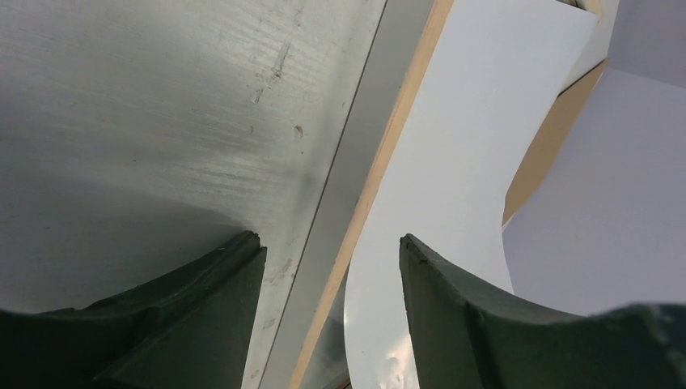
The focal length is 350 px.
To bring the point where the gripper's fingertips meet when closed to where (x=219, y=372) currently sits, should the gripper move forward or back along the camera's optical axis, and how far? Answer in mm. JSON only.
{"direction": "back", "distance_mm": 51}

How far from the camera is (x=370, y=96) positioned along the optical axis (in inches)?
6.04

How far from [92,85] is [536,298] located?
948 millimetres

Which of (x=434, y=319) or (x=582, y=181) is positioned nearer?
(x=434, y=319)

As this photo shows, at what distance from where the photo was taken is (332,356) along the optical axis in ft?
1.05

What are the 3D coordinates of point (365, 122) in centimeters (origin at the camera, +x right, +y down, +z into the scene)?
(1.1, -3.4, 15.6)

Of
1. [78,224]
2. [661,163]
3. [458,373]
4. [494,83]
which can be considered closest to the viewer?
[458,373]

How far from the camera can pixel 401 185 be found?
239 millimetres

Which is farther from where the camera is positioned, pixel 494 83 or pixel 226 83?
pixel 494 83

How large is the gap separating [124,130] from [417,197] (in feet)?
0.71

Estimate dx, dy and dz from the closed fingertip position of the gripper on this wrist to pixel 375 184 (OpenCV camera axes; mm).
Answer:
(22, -24, 18)

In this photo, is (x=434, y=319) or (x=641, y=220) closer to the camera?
(x=434, y=319)

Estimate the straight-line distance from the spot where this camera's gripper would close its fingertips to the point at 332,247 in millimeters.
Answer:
33

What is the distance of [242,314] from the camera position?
0.392 feet

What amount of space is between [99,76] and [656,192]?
95.3 cm

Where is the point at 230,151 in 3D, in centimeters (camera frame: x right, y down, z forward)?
(-3.8, -1.6, 12.0)

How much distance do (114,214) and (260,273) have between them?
0.06 meters

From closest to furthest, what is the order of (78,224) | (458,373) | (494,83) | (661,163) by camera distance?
1. (458,373)
2. (78,224)
3. (494,83)
4. (661,163)

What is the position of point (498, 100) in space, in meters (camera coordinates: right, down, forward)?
(0.133, -0.083, 0.294)

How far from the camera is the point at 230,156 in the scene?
0.12m

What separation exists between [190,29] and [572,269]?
0.92 m

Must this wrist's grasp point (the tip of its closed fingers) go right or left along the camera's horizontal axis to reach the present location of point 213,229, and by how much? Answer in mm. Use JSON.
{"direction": "left", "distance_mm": 43}

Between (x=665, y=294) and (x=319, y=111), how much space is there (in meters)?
0.90

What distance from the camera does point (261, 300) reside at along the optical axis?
0.602 feet

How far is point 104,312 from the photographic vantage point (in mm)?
64

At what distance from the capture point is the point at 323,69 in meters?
0.13

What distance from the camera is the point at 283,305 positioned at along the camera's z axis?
20.4 cm
